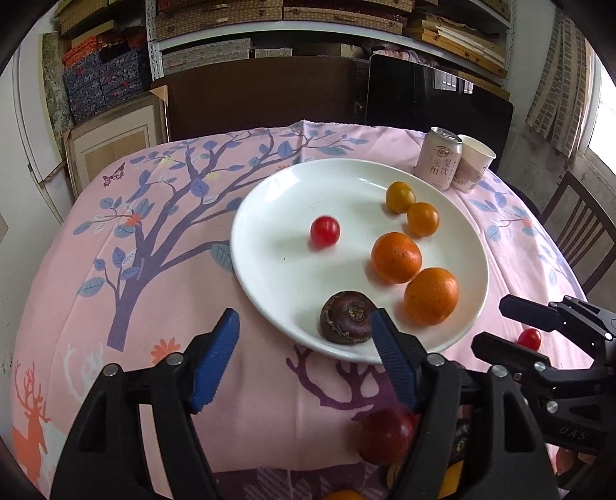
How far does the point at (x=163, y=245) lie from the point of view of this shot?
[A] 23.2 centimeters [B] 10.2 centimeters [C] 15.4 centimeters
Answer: [A] 23.2 centimeters
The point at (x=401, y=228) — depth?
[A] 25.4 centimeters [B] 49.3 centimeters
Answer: [A] 25.4 centimeters
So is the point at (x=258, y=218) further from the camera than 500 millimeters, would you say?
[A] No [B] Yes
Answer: [A] No
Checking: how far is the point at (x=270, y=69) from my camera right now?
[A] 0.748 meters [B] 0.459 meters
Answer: [A] 0.748 meters
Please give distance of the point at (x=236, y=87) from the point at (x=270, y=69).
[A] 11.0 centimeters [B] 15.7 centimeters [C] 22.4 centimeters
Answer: [B] 15.7 centimeters
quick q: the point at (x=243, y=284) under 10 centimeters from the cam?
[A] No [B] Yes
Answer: [A] No
